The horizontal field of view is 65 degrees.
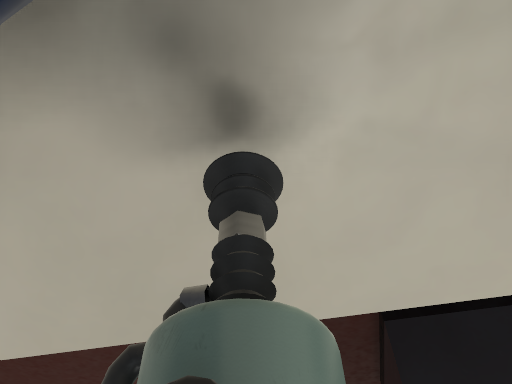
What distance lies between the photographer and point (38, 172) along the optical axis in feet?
0.506

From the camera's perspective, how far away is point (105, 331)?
0.231 meters

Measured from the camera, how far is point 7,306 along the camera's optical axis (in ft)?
0.698

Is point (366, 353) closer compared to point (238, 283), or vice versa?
point (238, 283)

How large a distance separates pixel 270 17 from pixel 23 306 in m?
0.195

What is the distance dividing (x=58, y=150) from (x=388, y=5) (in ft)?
0.400

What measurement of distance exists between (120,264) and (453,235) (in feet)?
0.511

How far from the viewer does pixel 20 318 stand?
221 mm

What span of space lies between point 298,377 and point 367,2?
0.102 meters

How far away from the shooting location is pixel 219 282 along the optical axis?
9.1cm

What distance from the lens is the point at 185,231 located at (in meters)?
0.177

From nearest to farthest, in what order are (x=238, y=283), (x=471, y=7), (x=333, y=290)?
(x=238, y=283)
(x=471, y=7)
(x=333, y=290)

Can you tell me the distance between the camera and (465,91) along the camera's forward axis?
0.442ft

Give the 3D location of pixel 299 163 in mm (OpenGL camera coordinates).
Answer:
(17, 11, -153)

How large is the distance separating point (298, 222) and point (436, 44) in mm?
86

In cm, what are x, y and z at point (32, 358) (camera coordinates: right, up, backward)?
(-99.7, -74.3, -178.6)

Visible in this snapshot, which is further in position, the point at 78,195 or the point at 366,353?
the point at 366,353

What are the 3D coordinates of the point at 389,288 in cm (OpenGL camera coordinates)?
(6.9, -5.0, -20.8)

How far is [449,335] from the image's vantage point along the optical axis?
139.3 centimetres

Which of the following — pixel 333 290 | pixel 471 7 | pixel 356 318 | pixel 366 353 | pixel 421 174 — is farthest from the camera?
pixel 366 353

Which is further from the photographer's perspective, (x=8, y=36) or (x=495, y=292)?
(x=495, y=292)

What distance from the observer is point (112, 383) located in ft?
0.268

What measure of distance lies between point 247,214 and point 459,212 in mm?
111
